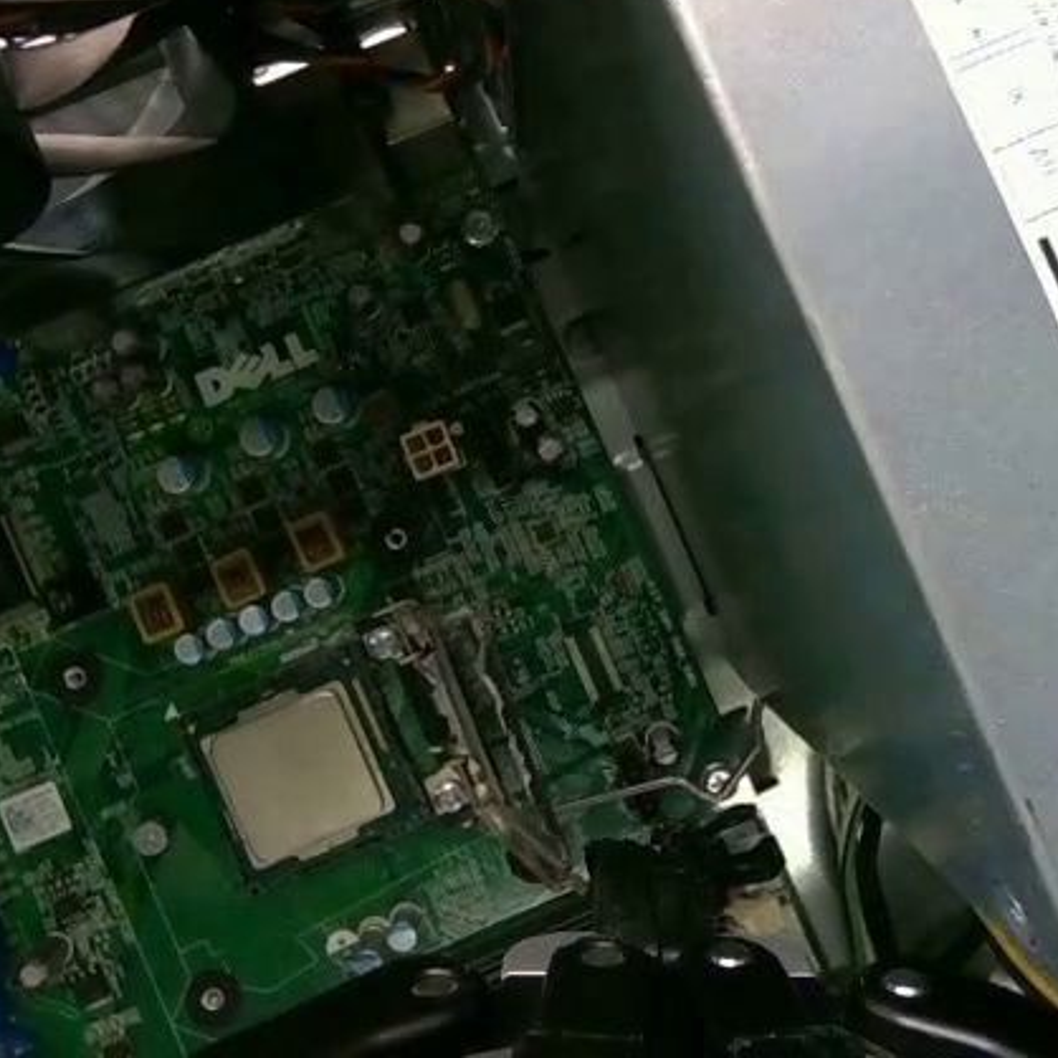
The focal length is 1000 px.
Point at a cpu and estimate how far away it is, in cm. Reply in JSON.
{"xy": [294, 770], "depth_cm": 21.0}
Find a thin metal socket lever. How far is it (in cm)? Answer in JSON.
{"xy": [646, 790], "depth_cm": 21.9}
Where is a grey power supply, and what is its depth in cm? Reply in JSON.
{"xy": [988, 350], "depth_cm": 8.1}
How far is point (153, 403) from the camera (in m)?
0.218
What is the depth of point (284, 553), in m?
0.217
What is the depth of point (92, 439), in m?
0.217
